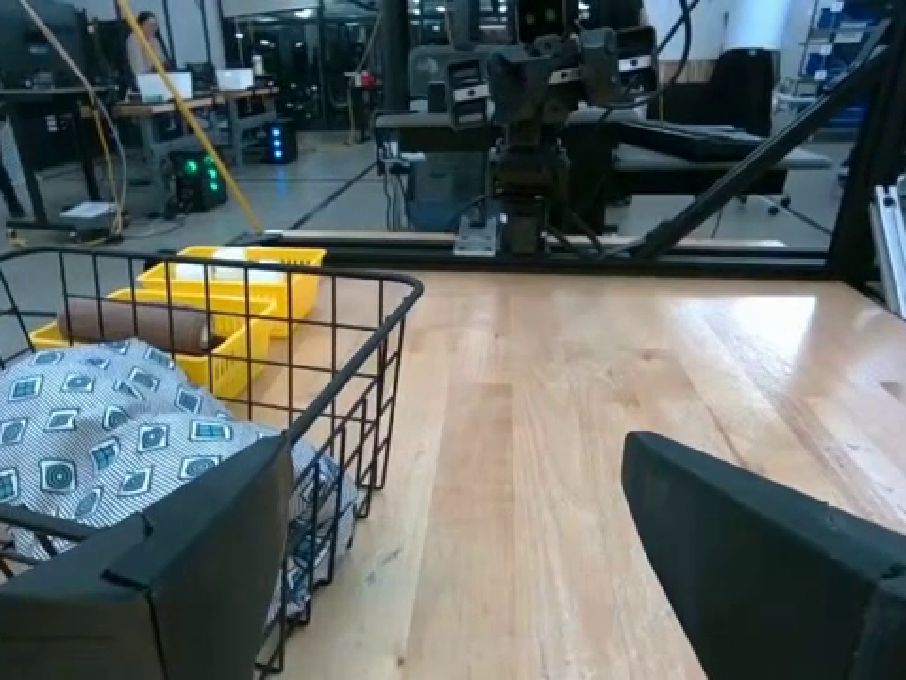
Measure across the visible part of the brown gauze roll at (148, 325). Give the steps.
Physical span ≈ 10.7 cm
Endpoints: (59, 315), (207, 332)
Apparent span = √((207 - 59)² + (332 - 315)²) = 149 px
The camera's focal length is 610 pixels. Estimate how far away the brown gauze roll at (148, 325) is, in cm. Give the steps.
Depth = focal length × physical span / apparent span = 610 × 10.7 / 149 = 43.8 cm
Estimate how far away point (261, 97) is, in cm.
578.9
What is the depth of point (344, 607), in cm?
29.9
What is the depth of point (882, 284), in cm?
68.5
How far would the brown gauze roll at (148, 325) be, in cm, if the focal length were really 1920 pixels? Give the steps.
Depth = focal length × physical span / apparent span = 1920 × 10.7 / 149 = 137.9 cm
